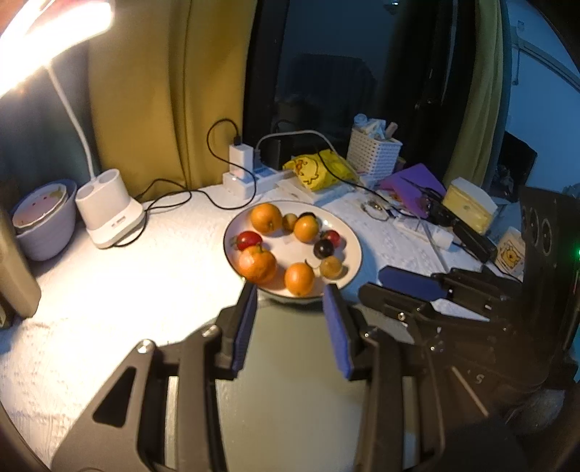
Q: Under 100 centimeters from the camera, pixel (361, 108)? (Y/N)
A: Y.
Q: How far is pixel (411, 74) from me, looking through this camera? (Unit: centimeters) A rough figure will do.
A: 68
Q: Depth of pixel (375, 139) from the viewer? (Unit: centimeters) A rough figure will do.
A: 43
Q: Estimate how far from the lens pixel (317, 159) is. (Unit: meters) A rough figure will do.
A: 0.42
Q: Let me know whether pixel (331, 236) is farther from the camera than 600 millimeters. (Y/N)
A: N.
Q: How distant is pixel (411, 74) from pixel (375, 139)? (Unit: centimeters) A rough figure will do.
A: 66
